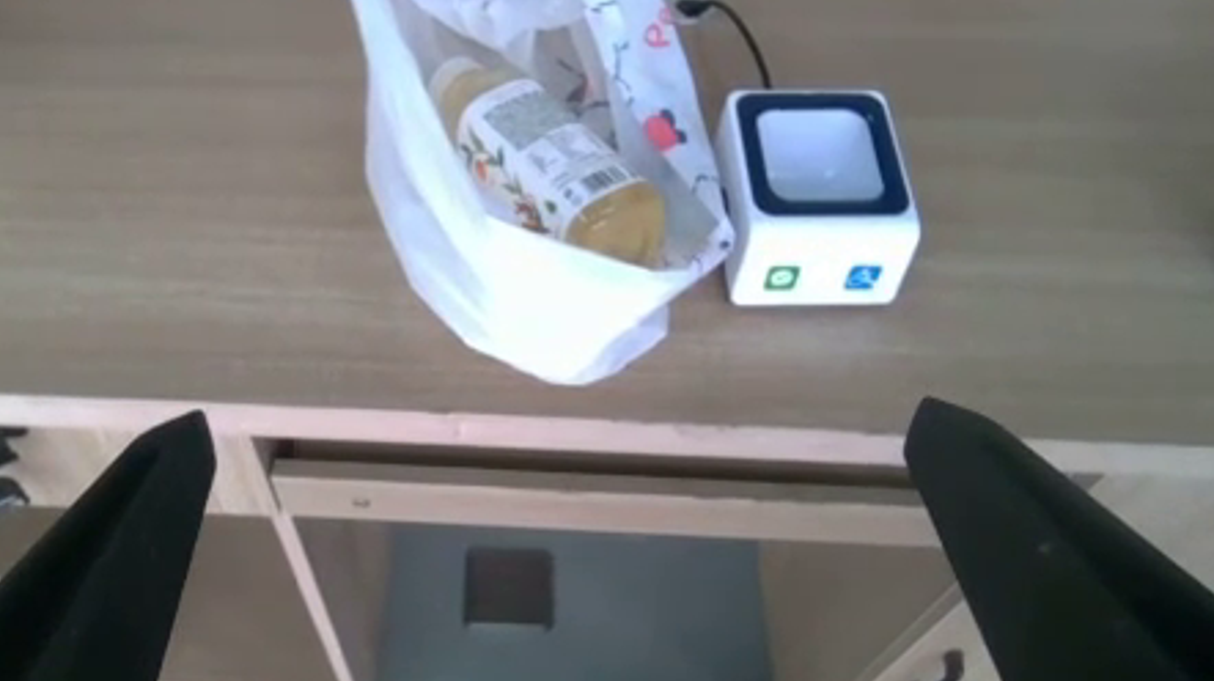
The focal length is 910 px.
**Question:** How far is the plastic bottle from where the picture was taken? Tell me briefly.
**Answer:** Close to 50.1 centimetres.

